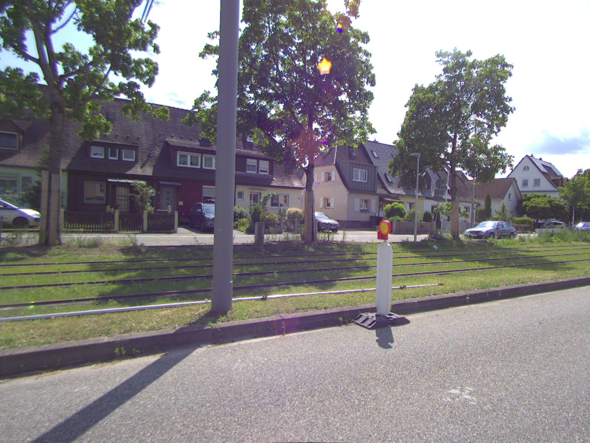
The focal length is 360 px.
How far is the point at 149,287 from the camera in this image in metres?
7.24

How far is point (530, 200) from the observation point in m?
51.0

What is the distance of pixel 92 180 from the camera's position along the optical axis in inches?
978

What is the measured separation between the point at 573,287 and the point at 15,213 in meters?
23.4

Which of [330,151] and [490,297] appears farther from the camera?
[330,151]

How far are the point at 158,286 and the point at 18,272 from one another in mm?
3492

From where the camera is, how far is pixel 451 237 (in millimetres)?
21826

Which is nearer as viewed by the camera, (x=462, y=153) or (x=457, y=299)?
(x=457, y=299)

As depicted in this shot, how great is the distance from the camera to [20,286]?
6.86m

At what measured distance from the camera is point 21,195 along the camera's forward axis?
22.8 metres

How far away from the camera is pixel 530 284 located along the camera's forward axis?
8.27 m

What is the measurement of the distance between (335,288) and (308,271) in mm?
2185

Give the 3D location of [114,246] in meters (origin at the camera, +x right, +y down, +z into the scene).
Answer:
(-6.00, 0.80, 12.35)

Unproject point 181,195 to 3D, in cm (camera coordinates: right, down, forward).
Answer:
(-843, -182, 2742)

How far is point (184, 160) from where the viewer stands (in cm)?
2823

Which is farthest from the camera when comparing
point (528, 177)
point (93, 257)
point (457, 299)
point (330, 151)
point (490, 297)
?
point (528, 177)

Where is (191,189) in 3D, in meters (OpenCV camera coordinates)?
(-7.79, -2.34, 27.77)

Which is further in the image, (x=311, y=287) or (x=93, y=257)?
(x=93, y=257)

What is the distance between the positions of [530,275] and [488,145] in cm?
1679

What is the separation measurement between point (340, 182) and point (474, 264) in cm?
2414

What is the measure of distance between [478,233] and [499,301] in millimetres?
19528

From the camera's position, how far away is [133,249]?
12.3 meters

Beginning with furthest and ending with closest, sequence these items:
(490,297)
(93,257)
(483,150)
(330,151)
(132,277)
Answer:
(330,151) → (483,150) → (93,257) → (132,277) → (490,297)
